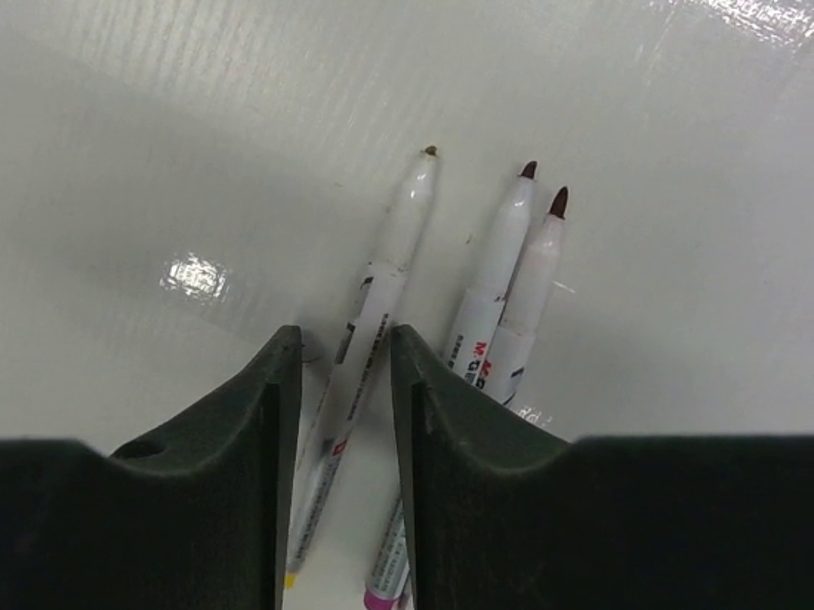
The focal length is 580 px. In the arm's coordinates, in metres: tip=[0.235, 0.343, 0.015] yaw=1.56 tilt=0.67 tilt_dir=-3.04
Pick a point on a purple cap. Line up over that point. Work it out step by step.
Purple cap: pixel (372, 600)
Where the gripper would land: (345, 337)
Error right in the picture ≈ 0.008 m
Error up in the picture ≈ -0.081 m
Picture right, in the arm's axes = (cos(yaw), sin(yaw)) = (cos(1.56), sin(1.56)) = (0.011, 1.000)
Picture up, in the arm's axes = (-sin(yaw), cos(yaw)) = (-1.000, 0.011)
Move = error right · picture right + error up · picture up = 0.008 · (0.011, 1.000) + (-0.081) · (-1.000, 0.011) = (0.081, 0.007) m
Target = tip + move = (0.235, 0.343) + (0.081, 0.007) = (0.316, 0.350) m
Length of the move = √(0.081² + 0.007²) = 0.081 m
Lined up already (within 0.02 m)? 0.081 ≥ 0.02, so no
